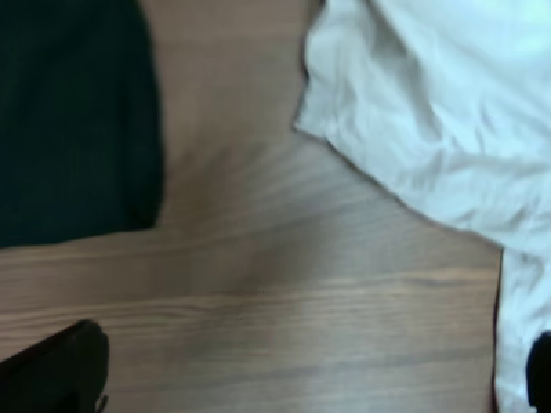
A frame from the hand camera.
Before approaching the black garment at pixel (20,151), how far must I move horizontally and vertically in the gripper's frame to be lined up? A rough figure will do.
9 inches to the left; 2 inches down
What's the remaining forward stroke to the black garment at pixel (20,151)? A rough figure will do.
9 inches
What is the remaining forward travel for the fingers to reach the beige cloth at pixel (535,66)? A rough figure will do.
13 inches
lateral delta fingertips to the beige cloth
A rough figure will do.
7 inches to the right
